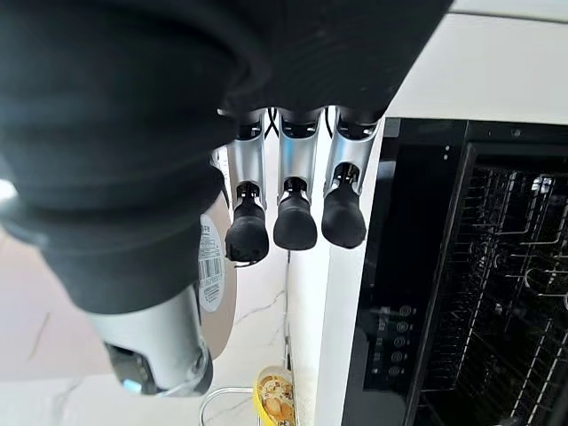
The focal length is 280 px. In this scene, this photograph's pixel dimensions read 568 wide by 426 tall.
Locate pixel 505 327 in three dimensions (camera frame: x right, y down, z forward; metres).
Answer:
(0.306, 0.130, 0.361)

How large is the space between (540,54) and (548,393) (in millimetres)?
420

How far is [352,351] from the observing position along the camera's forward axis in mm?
396

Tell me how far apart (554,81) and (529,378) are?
14.32 inches

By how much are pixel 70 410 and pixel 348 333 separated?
2.931 feet

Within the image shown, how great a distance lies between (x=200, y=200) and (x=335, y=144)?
0.086 metres

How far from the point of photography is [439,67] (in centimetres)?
27.1

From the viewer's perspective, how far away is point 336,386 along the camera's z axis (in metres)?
0.415

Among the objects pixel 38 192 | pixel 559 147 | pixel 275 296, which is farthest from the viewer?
pixel 275 296

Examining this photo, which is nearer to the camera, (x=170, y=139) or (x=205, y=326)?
(x=170, y=139)

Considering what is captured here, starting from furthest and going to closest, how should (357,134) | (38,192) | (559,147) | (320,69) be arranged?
(559,147)
(357,134)
(320,69)
(38,192)

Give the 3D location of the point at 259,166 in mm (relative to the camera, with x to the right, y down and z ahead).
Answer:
(-5, -30, 135)

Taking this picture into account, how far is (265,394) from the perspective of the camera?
2.055 ft

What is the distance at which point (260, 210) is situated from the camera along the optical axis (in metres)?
0.131

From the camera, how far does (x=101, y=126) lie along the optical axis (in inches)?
1.67

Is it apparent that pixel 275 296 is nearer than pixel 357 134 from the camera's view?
No

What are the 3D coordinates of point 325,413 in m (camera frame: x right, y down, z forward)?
(0.086, 0.288, 0.436)

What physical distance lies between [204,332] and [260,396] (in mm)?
558

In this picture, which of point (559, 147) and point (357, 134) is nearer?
point (357, 134)

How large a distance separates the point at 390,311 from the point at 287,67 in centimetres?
37.7

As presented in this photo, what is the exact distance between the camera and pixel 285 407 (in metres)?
0.619

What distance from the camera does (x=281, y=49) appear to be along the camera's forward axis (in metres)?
0.058

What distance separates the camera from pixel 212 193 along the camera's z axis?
2.54 inches
